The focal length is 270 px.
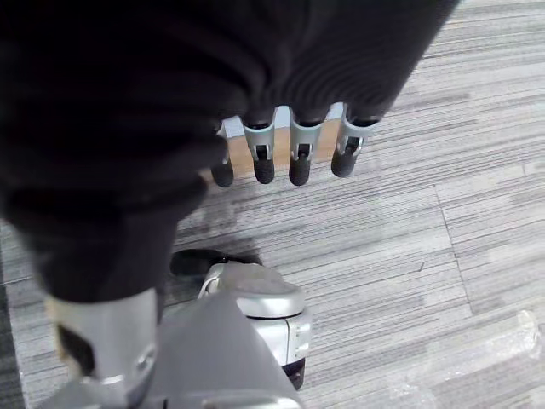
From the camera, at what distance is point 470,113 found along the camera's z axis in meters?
0.637

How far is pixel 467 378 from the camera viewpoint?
57.2 centimetres

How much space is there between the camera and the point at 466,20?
662 mm

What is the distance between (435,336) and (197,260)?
528 millimetres

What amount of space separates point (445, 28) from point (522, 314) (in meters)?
0.694

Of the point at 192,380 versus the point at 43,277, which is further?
the point at 192,380

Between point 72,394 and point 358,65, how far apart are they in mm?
164

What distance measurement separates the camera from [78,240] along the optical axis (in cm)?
6.3

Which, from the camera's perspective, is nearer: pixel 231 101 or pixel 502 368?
pixel 231 101

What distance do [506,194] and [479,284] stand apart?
21.9 cm

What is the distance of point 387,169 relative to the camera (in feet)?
1.999

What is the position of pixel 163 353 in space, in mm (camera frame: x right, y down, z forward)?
(-62, 87, 175)

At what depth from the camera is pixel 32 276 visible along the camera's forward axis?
0.554m

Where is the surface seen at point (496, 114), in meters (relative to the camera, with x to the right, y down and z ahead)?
(0.567, -0.246, 0.641)

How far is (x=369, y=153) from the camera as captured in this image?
2.001 ft

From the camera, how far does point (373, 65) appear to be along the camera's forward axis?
7.6cm

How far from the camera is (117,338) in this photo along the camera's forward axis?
0.339 feet

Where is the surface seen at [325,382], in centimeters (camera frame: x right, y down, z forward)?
(13.6, 33.6, 55.2)

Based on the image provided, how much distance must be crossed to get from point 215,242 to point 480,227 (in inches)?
23.40

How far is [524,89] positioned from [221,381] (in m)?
0.932

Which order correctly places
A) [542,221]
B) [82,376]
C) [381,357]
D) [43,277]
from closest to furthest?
1. [43,277]
2. [82,376]
3. [381,357]
4. [542,221]

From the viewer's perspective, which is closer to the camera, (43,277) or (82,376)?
(43,277)

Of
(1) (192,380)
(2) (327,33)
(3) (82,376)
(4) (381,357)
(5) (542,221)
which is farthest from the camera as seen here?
(5) (542,221)
